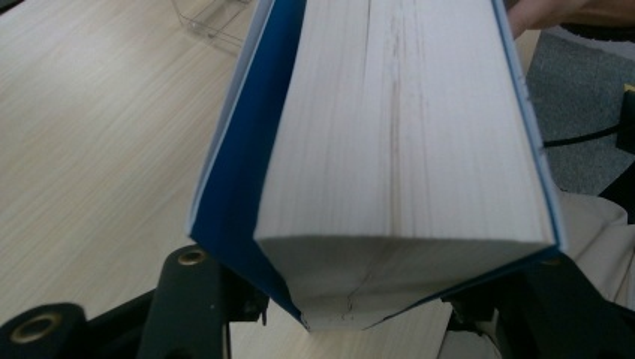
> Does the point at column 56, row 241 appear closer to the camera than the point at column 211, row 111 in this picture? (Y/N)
Y
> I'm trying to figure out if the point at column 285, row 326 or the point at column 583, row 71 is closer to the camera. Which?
point at column 285, row 326
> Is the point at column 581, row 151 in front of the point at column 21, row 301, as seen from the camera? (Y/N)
N
